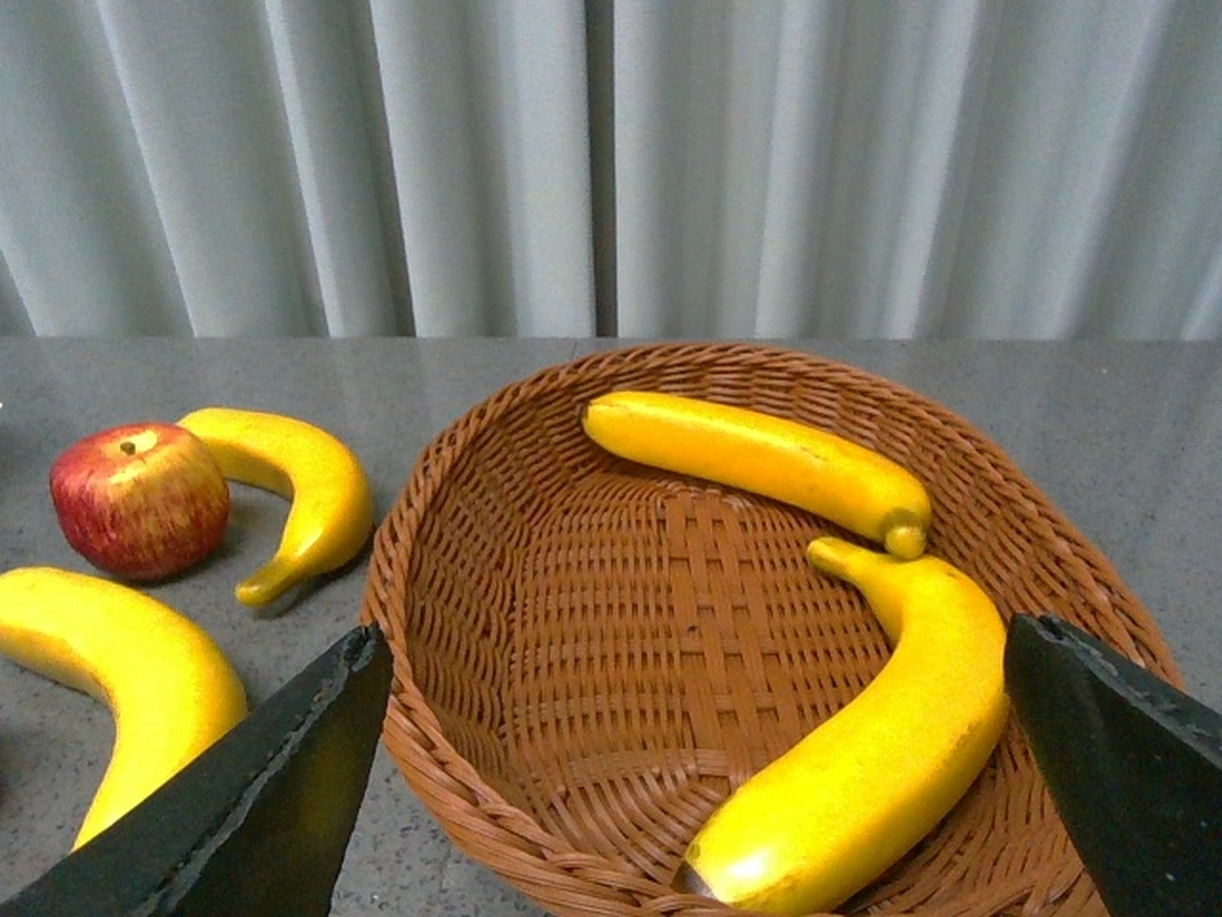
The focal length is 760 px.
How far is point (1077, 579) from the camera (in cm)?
26.0
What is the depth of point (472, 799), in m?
0.181
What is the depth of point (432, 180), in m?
0.598
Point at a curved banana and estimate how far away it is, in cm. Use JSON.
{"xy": [879, 767], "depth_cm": 21.6}
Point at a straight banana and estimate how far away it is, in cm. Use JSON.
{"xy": [755, 461], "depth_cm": 37.8}
